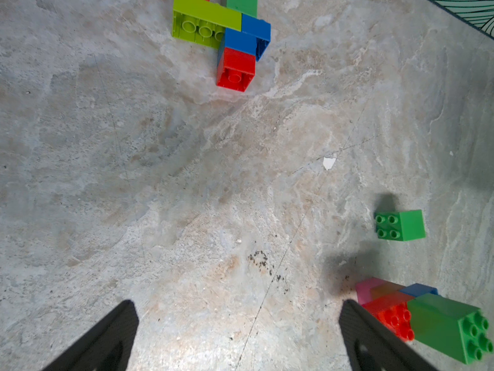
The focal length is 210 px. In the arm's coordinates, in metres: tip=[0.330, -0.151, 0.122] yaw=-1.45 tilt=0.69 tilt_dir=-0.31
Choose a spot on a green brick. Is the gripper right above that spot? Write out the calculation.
Green brick: at (449, 324)
Where the gripper would land: (198, 259)
Offset right in the image ≈ 0.189 m
Offset up in the image ≈ -0.045 m
Image right, in the arm's axes = (cos(yaw), sin(yaw)) = (cos(-1.45), sin(-1.45)) = (0.121, -0.993)
Image up, in the arm's axes = (-sin(yaw), cos(yaw)) = (0.993, 0.121)
Move = offset right × image right + offset up × image up = 0.189 × (0.121, -0.993) + (-0.045) × (0.993, 0.121) = (-0.022, -0.193) m
Goal = tip + move = (0.330, -0.151) + (-0.022, -0.193) = (0.308, -0.344) m
Length of the move = √((-0.022)² + (-0.193)²) = 0.194 m
Lined up (within 0.02 m)? 0.194 ≥ 0.02, so no
